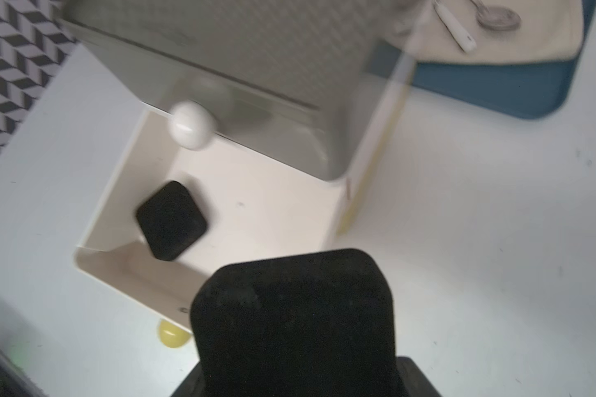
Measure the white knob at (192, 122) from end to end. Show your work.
Real size: about 2.7 cm
Edges: (175, 140), (205, 109)
Apparent size = sqrt((205 - 175)^2 + (140 - 109)^2) = 43 px
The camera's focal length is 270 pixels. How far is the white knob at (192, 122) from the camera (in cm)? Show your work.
Distance from the camera = focal length * real size / apparent size = 270 * 2.7 / 43 = 17.0 cm
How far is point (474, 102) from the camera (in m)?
0.335
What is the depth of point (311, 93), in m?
0.124
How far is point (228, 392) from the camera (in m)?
0.071
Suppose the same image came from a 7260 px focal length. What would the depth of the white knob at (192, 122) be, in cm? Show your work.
Distance from the camera = focal length * real size / apparent size = 7260 * 2.7 / 43 = 455.9 cm
